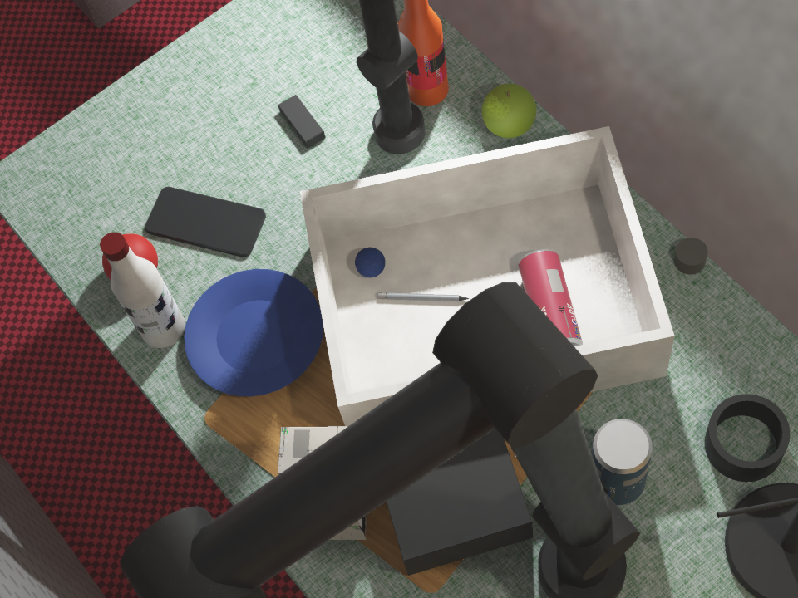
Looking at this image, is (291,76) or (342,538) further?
(291,76)

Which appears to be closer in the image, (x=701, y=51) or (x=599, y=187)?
(x=701, y=51)

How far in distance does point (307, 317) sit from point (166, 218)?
259mm

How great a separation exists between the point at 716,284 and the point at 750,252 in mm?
164

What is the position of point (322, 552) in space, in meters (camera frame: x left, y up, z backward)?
(0.092, -0.305, -1.608)

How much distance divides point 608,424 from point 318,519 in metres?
0.649

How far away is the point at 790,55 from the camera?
1475 millimetres

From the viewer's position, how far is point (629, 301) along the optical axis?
5.610 feet

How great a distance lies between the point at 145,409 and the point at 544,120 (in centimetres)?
107.8

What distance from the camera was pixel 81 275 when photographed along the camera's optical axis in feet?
5.948

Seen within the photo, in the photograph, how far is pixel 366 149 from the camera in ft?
6.097

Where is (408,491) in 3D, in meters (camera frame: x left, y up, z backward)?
(-0.011, -0.225, -1.563)

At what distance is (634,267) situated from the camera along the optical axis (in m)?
1.650

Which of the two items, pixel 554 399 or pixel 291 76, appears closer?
pixel 554 399

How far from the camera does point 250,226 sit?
1812 mm

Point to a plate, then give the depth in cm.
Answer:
(253,332), 174.2 cm

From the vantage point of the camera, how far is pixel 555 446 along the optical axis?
1009 millimetres

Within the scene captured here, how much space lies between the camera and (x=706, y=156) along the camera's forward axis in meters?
1.779
